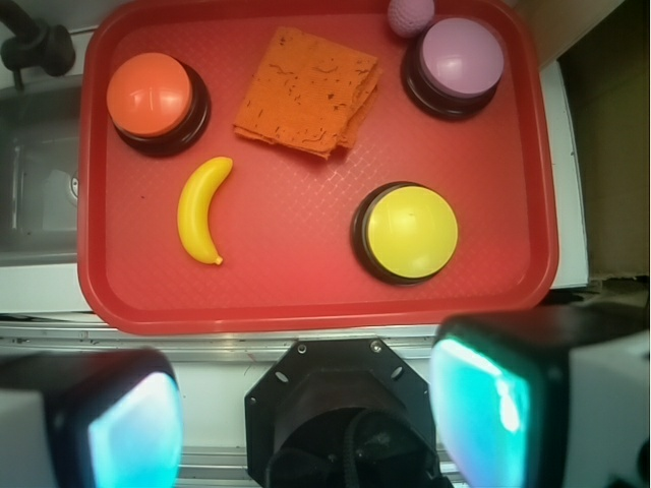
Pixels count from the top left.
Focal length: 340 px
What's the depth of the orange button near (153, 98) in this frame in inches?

Roughly 10.4 in

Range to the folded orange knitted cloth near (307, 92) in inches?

Roughly 10.7 in

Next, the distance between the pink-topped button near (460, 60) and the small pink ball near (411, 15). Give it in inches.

Roughly 2.2 in

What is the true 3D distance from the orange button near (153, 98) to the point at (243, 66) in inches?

Roughly 3.4 in

